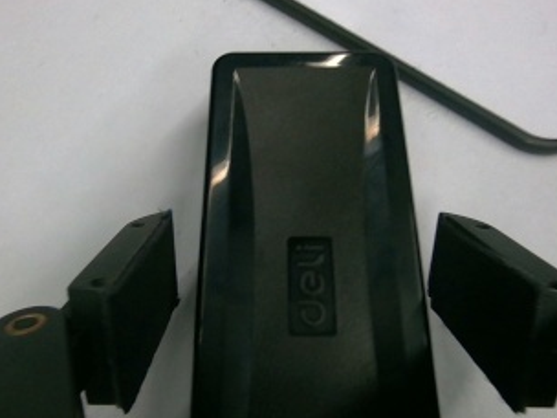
Prompt: What's the distance from my viewpoint to the glossy black eraser located at column 306, row 220? [centimeters]
Response: about 9.0 cm

Prompt: What's the distance from my viewpoint to point column 425, row 140? [centimeters]
Response: about 13.2 cm

Prompt: What's the distance from my viewpoint to point column 264, row 17? [centimeters]
Response: about 14.9 cm

Prompt: What's the distance from my viewpoint to point column 43, row 118? [centimeters]
Response: about 13.6 cm

Prompt: What's the distance from my viewpoint to point column 480, row 242? [centimeters]
Response: about 7.8 cm

Prompt: What's the distance from my viewpoint to point column 112, row 376? [centimeters]
Response: about 6.4 cm

Prompt: Order point column 546, row 61 and point column 372, row 87 by distance to the camera: which is closest?
Response: point column 372, row 87

Prompt: distance the glossy black eraser located at column 306, row 220 and point column 372, row 87
[centimeters]
Response: about 4.0 cm

